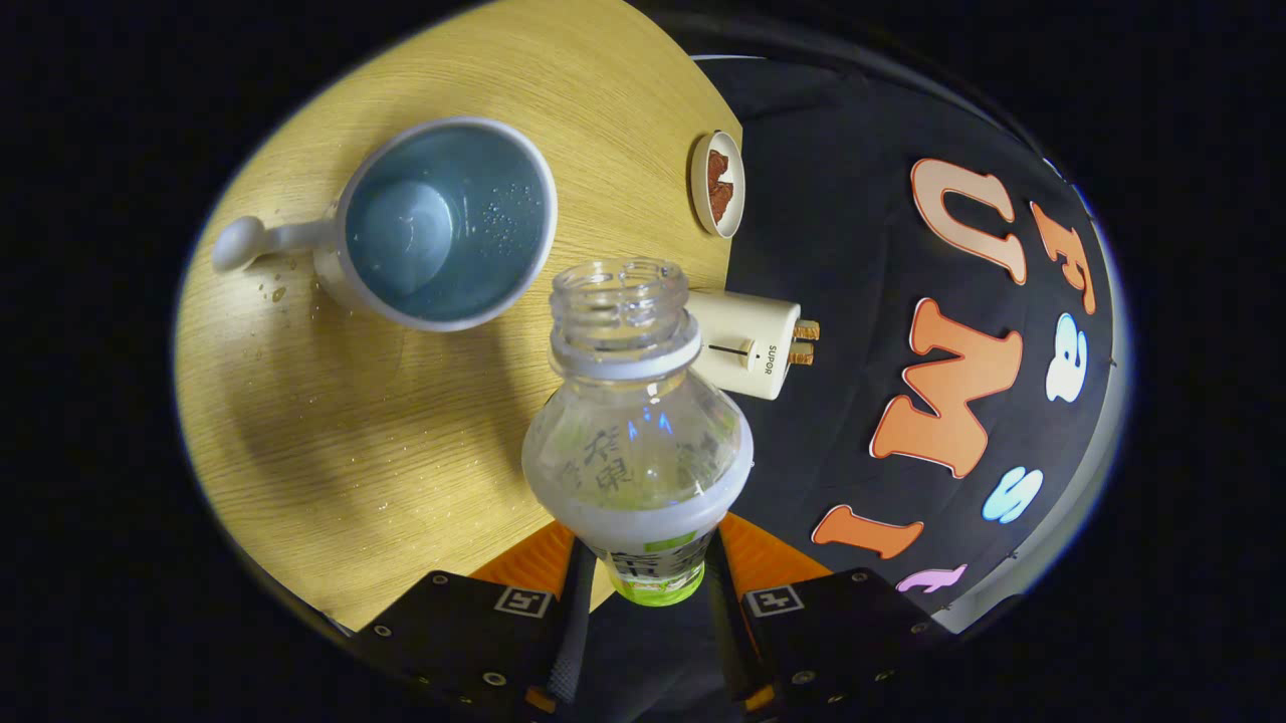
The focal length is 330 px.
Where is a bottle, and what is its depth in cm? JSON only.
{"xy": [636, 445], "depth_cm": 7.5}
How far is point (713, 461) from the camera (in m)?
0.080
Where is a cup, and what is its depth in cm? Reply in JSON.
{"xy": [430, 247], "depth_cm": 13.8}
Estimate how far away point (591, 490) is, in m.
0.074
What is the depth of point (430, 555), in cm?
19.2
